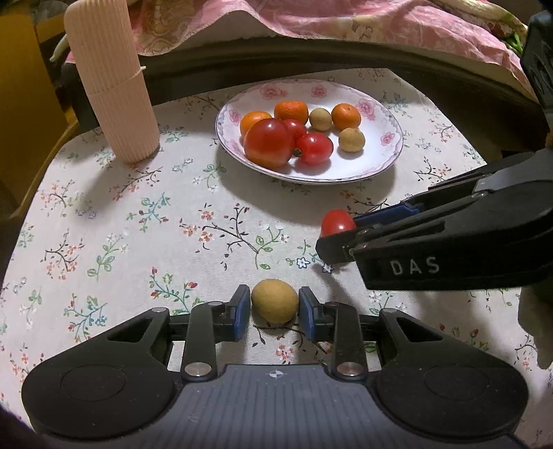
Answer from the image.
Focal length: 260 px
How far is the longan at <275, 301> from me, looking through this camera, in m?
0.144 m
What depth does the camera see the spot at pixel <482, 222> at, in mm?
56 mm
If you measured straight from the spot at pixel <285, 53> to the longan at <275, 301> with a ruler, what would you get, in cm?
29.5 cm
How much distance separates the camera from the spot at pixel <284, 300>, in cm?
14.5 cm
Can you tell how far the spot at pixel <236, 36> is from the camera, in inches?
9.7 in
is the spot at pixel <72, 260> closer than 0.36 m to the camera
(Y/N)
Y
